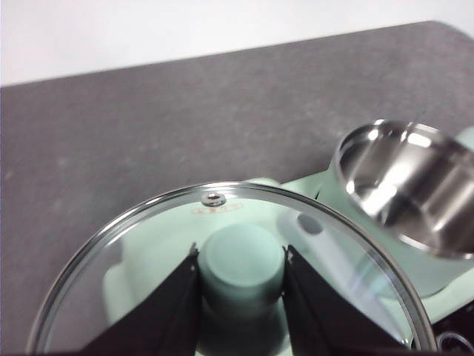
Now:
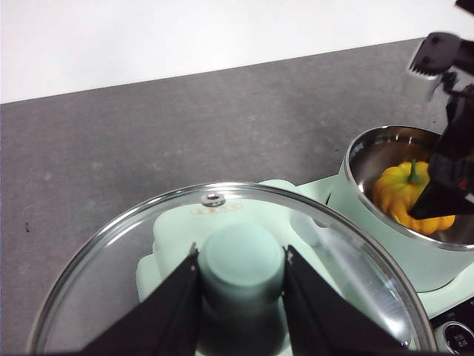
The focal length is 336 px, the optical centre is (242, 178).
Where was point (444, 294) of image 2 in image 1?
[440, 299]
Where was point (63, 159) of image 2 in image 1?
[26, 154]
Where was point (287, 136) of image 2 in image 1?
[272, 128]
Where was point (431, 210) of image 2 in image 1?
moved
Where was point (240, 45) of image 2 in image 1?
[221, 30]
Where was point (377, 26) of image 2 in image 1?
[364, 11]
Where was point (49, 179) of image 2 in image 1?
[10, 177]
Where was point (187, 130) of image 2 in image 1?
[163, 121]
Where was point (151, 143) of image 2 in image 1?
[124, 136]
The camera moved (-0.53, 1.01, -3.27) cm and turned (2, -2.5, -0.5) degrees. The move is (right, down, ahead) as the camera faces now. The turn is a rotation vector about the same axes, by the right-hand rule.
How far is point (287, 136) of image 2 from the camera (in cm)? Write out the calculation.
In image 1: (272, 128)
Lens distortion: small
Without the rotation = (272, 128) rotated by (-2, 2.5, 0.5) degrees = (287, 140)
Disparity in y = 140 - 136 = 4 px, too small to triangulate
Estimated depth ≈ 57.3 cm
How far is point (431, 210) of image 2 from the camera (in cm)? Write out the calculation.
In image 1: it moved, so can't triangulate
Estimated depth ≈ 32.6 cm
